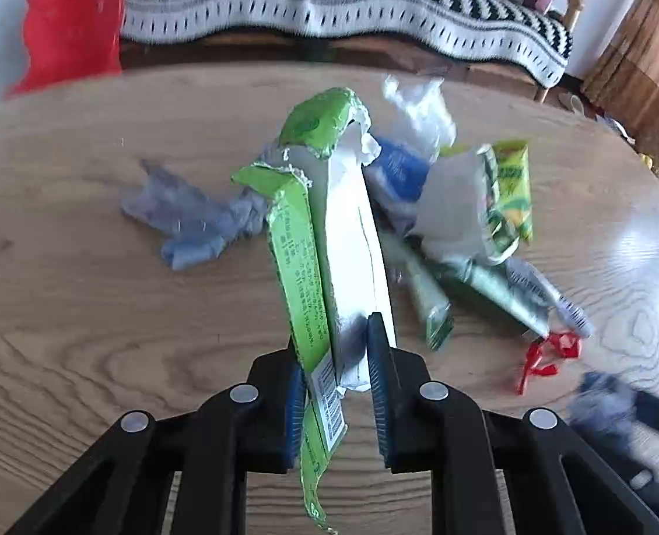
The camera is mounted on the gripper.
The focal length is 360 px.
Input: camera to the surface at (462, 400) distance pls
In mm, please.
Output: Approx. 79 mm.
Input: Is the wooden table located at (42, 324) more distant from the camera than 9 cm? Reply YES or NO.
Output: YES.
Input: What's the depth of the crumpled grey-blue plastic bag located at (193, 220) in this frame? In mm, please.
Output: Approx. 236 mm.
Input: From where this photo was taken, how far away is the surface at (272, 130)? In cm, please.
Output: Approx. 31.9 cm.
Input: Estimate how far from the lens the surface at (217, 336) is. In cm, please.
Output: Approx. 20.6 cm.
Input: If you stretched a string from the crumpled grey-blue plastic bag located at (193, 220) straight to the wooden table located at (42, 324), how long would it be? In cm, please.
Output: Approx. 13.7 cm.
